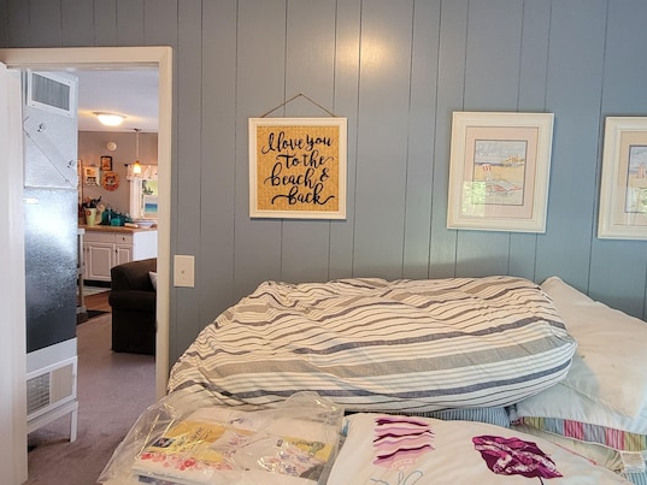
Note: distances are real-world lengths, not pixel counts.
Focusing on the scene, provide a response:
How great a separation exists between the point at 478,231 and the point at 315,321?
2.43 ft

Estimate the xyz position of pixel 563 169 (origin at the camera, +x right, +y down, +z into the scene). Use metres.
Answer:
(0.84, -0.26, 1.47)

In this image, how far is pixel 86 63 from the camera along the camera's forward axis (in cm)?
166

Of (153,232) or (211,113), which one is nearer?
(211,113)

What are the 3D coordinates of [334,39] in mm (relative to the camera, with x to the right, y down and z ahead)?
(40, -734, 1534)

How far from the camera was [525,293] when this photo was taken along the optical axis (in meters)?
1.18

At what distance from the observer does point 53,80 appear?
2230 mm

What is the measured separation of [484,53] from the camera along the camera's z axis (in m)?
1.47

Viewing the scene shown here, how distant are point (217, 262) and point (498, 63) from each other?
4.10 feet

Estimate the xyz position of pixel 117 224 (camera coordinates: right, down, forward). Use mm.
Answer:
(-3031, -265, 6320)

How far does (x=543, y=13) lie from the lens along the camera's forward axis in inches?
56.8

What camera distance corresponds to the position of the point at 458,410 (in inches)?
40.0

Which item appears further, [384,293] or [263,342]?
[384,293]

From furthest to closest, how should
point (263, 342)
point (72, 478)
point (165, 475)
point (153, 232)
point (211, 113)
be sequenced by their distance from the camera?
1. point (153, 232)
2. point (72, 478)
3. point (211, 113)
4. point (263, 342)
5. point (165, 475)

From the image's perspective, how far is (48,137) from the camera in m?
2.21

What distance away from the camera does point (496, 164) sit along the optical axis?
1.48m

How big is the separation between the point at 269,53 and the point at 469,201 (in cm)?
91

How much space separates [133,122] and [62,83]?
349 cm

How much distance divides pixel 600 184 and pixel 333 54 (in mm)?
1045

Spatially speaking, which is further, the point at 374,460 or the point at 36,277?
the point at 36,277

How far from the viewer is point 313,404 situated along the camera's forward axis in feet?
3.12

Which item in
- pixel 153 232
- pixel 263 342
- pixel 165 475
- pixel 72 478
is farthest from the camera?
pixel 153 232

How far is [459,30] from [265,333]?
47.9 inches
